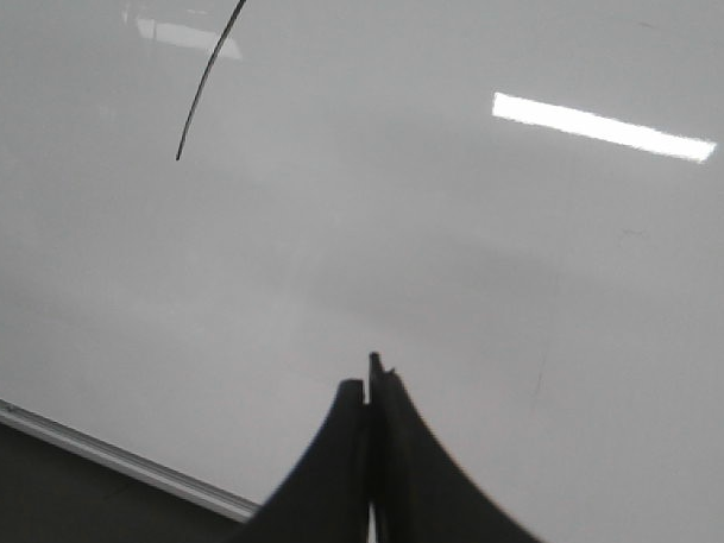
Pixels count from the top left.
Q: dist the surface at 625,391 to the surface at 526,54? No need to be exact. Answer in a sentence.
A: The direct distance between the surface at 625,391 and the surface at 526,54 works out to 19 cm.
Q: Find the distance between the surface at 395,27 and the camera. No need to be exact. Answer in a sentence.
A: The estimated depth of the surface at 395,27 from the camera is 33 cm.
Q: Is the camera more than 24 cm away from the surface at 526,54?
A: yes
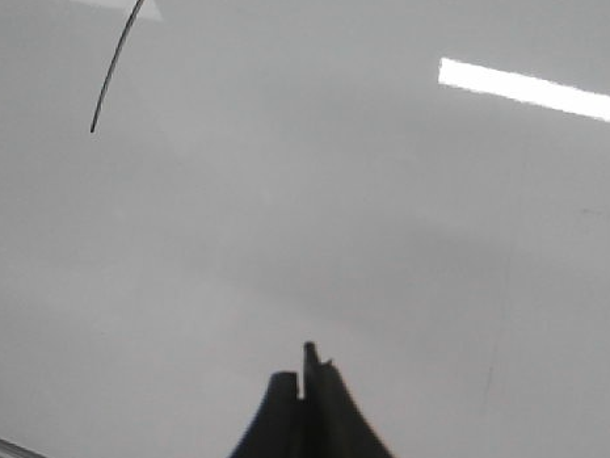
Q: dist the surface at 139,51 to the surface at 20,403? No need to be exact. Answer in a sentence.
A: The direct distance between the surface at 139,51 and the surface at 20,403 works out to 24 cm.
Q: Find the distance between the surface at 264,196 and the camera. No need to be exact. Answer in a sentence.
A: The estimated depth of the surface at 264,196 from the camera is 36 cm.
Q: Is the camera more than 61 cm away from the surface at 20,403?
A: no
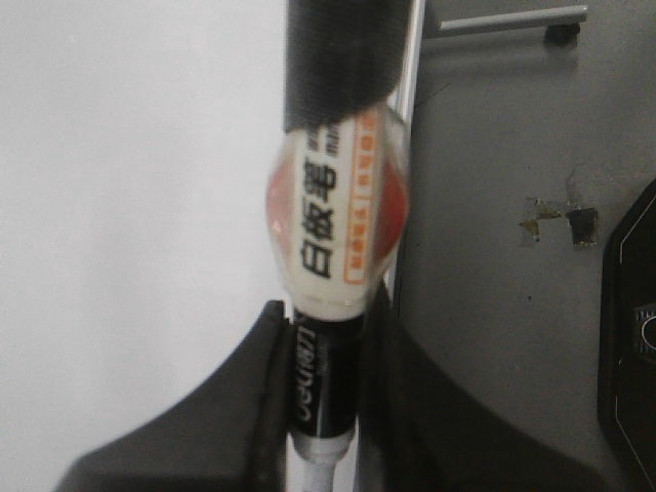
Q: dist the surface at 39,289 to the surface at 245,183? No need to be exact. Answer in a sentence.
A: The direct distance between the surface at 39,289 and the surface at 245,183 works out to 13 cm.
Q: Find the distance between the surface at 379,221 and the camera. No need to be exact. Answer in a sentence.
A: The estimated depth of the surface at 379,221 from the camera is 9 cm.
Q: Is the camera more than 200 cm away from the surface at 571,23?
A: no
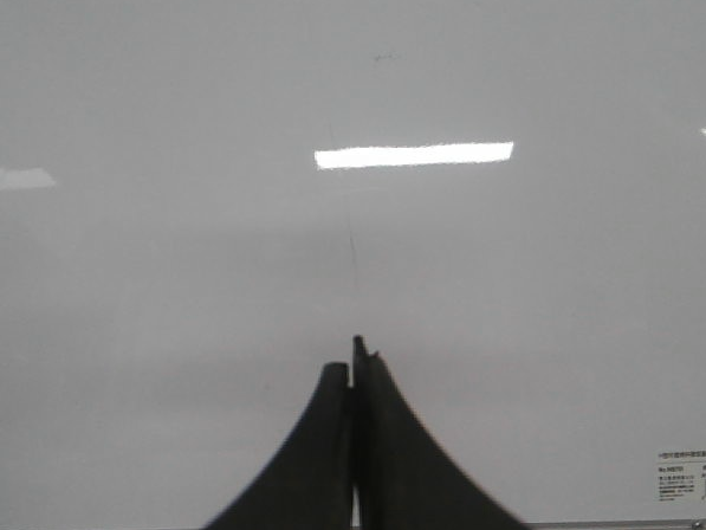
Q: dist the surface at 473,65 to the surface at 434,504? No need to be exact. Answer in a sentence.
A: The direct distance between the surface at 473,65 and the surface at 434,504 works out to 26 cm.
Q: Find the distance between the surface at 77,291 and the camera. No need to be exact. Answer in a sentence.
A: The estimated depth of the surface at 77,291 from the camera is 31 cm.
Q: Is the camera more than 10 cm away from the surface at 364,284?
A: yes
